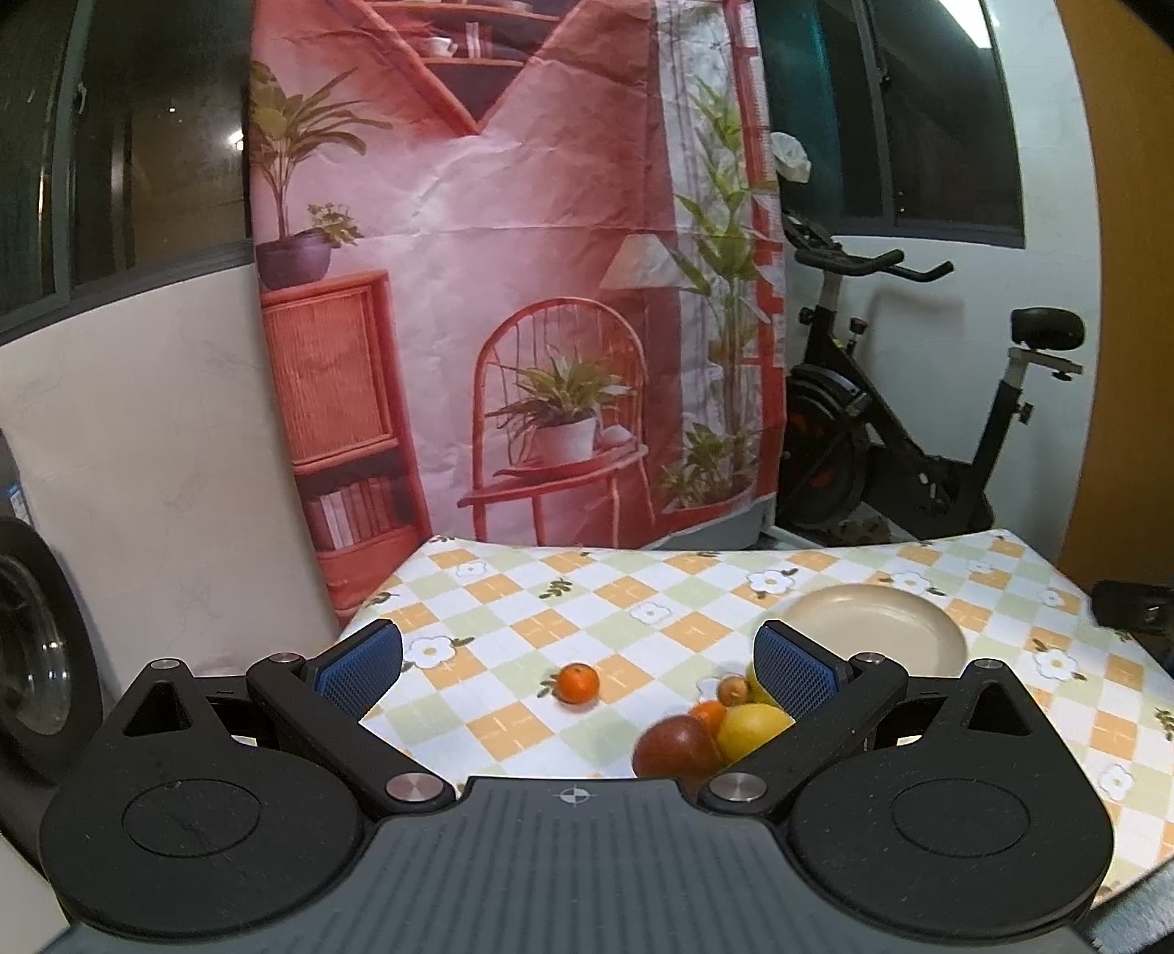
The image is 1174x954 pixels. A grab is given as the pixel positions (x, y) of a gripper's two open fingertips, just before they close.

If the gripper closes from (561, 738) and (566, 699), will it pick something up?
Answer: No

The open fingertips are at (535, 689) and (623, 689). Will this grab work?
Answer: Yes

